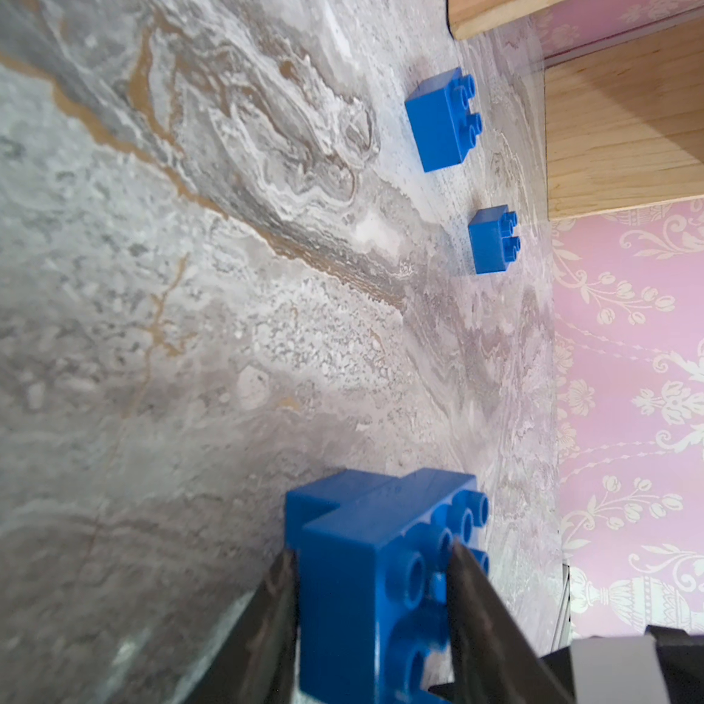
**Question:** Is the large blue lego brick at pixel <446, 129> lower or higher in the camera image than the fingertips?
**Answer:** Higher

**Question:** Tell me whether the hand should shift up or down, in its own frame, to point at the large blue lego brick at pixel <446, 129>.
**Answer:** Up

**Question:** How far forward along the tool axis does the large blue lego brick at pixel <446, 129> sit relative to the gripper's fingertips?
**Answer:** 5.6 in

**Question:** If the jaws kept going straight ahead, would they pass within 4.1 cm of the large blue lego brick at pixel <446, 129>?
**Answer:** No

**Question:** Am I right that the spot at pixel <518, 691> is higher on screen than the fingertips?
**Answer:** No

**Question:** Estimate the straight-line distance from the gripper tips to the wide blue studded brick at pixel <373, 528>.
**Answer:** 0.5 in

